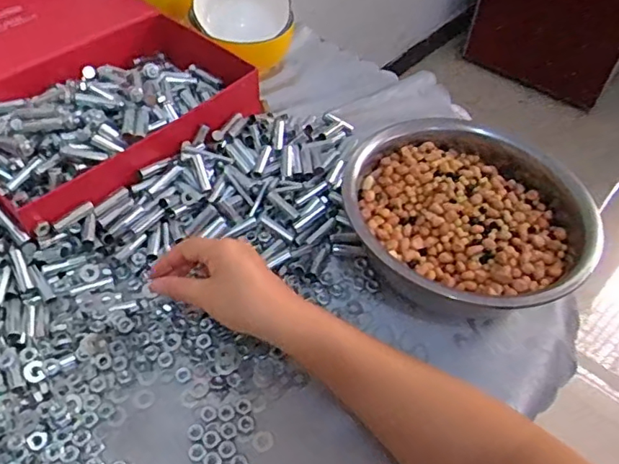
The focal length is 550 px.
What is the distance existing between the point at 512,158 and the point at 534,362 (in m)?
0.21

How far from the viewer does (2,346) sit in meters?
0.45

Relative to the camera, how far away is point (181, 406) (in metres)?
0.45

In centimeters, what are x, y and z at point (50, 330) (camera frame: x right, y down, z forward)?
(-22.1, 8.4, 47.2)

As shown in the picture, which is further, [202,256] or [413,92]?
[413,92]

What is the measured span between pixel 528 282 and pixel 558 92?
1.99m

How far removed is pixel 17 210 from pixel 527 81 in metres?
2.11

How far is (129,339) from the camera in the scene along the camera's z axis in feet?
1.55

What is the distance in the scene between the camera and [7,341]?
1.500ft

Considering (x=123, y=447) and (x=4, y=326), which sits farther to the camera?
(x=4, y=326)

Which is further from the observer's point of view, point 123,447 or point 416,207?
point 416,207

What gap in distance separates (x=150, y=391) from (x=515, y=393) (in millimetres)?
310

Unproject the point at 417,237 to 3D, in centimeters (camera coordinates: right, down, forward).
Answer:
(10.1, 0.5, 51.1)

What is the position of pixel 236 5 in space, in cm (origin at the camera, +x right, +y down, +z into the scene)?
(-9.3, -28.9, 70.4)

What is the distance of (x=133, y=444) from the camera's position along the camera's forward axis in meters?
0.42

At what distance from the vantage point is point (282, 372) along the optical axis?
1.547 feet

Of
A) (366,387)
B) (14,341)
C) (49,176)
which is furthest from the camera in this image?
(49,176)

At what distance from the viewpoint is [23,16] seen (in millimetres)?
661

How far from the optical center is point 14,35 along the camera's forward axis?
2.100 ft

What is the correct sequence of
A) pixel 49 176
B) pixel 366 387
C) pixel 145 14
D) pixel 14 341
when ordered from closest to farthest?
pixel 366 387 < pixel 14 341 < pixel 49 176 < pixel 145 14

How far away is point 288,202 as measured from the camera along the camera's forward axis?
0.57 metres

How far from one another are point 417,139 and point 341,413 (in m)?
0.30

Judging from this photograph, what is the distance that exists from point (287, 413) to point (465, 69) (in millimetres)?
2038
